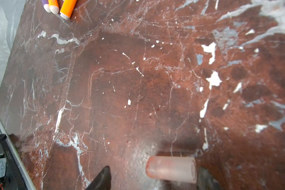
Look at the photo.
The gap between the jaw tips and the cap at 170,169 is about 0.6 inches.
